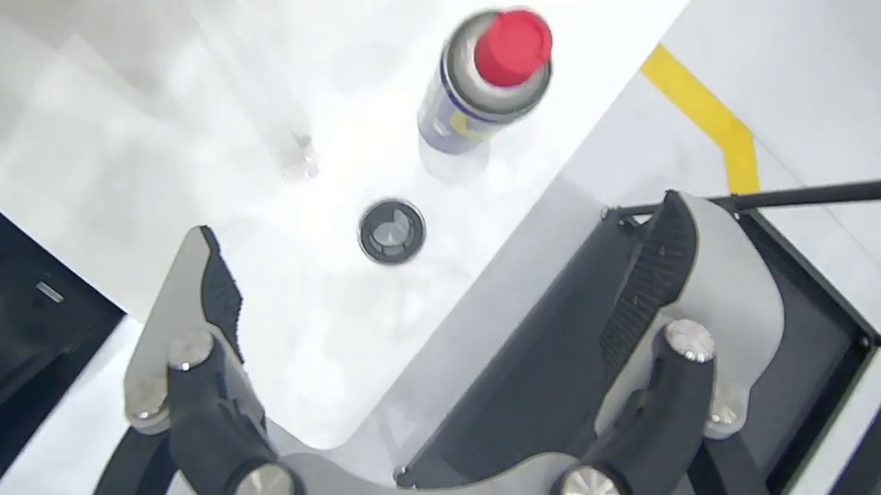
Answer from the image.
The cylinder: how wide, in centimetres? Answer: around 6 centimeters
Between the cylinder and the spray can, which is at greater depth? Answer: the cylinder
